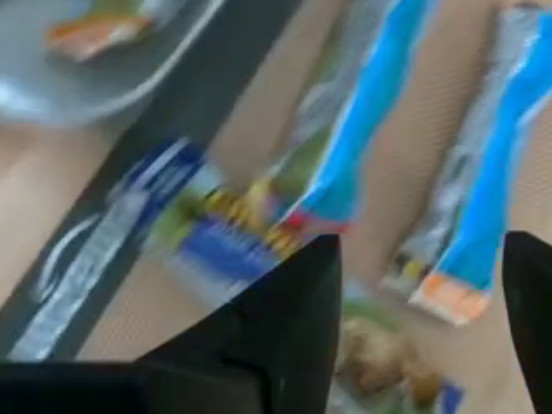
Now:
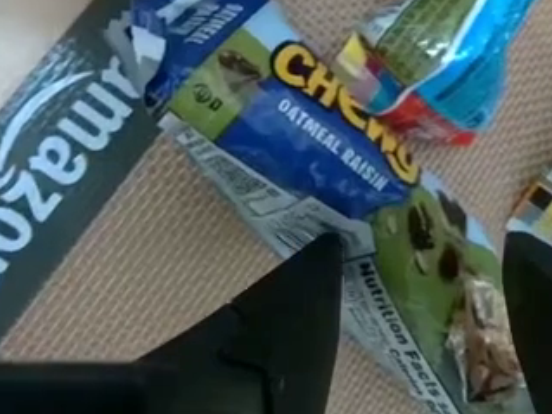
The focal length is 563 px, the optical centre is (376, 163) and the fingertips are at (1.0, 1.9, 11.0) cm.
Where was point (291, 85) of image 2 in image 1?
[218, 215]
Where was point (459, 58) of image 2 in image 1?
[321, 183]
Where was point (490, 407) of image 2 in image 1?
[373, 402]
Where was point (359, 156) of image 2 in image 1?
[258, 254]
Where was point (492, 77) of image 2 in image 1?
[350, 188]
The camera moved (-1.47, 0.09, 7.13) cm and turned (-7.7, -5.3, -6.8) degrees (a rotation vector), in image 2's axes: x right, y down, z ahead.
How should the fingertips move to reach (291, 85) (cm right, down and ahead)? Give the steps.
Same point in image 1: (218, 215)
Lens distortion: small
With the camera's turn undone = (218, 215) rotated by (7.7, 5.3, 6.8) degrees = (273, 123)
Shift in y = 123 - 85 = 38 px
Pixels from centre = 123 - 163 = -40 px
Depth = (focal length * move down - pixels from centre * move ahead) / shift = (563 * 0.09 - (-40) * 7.13) / 38 = (50.67 - (-285.2)) / 38 = 335.87 / 38 = 8.8 cm
Right of the camera = (x - centre x) * depth / focal length = (291 - 376) * 8.8 / 563 = -1.3 cm
Down from the camera = (y - centre y) * depth / focal length = (85 - 163) * 8.8 / 563 = -1.2 cm
From the fingertips = (right, down, depth) - fingertips = (-1.3, -1.2, 8.8) - (1.0, 1.9, 11.0) = (-2.3, -3.1, -2.2) cm
Between the fingers? no
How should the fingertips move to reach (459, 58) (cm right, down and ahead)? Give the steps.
Same point in image 1: (321, 183)
Lens distortion: small
With the camera's turn undone = (321, 183) rotated by (7.7, 5.3, 6.8) degrees = (376, 104)
Shift in x = 376 - 459 = -83 px
Pixels from centre = 376 - 376 = 0 px
Depth = (focal length * move right - pixels from centre * move ahead) / shift = (563 * (-1.47) - 0 * 7.13) / (-83) = (-827.61 - 0) / (-83) = -827.61 / (-83) = 10.0 cm
Right of the camera = (x - centre x) * depth / focal length = (459 - 376) * 10.0 / 563 = 1.5 cm
Down from the camera = (y - centre y) * depth / focal length = (58 - 163) * 10.0 / 563 = -1.9 cm
From the fingertips = (right, down, depth) - fingertips = (1.5, -1.9, 10.0) - (1.0, 1.9, 11.0) = (0.5, -3.8, -1.0) cm
Between the fingers? no
